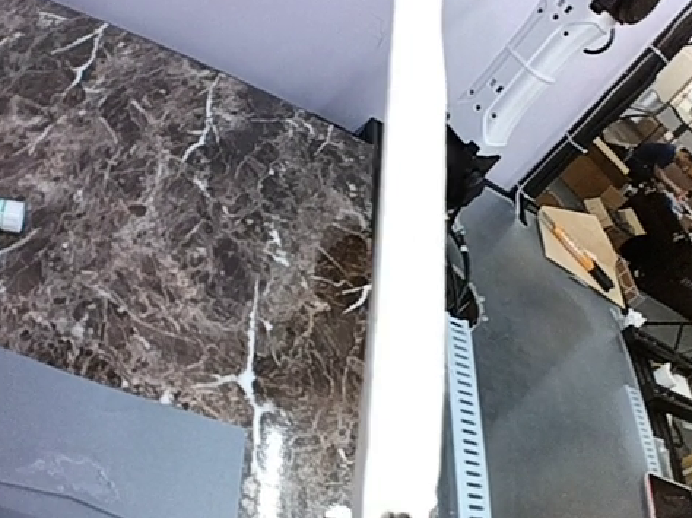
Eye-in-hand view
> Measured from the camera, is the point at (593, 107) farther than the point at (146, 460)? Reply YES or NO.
YES
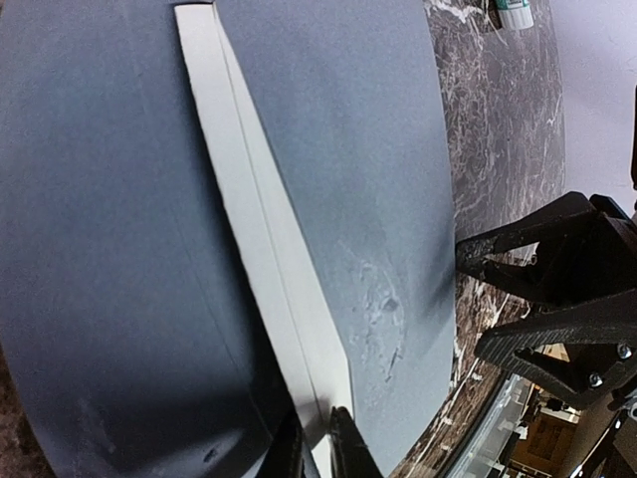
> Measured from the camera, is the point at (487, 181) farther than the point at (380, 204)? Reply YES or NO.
YES
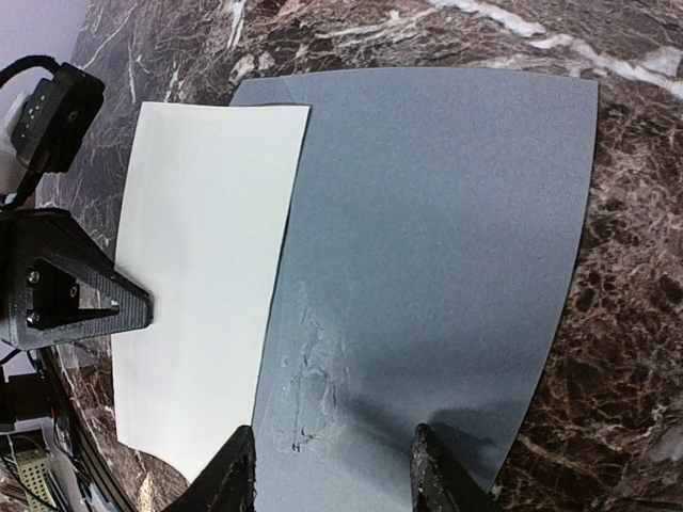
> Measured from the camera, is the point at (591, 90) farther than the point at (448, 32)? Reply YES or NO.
NO
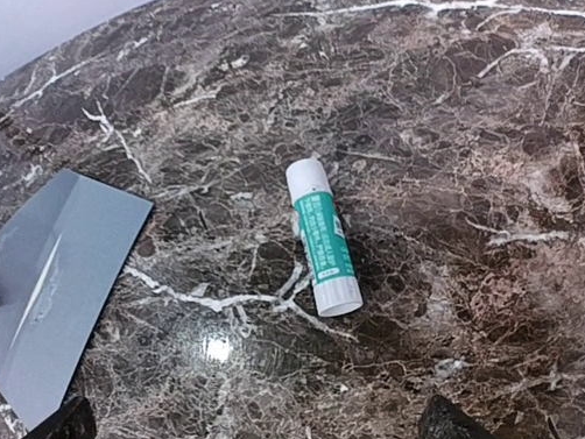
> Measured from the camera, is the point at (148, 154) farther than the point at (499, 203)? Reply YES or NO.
YES
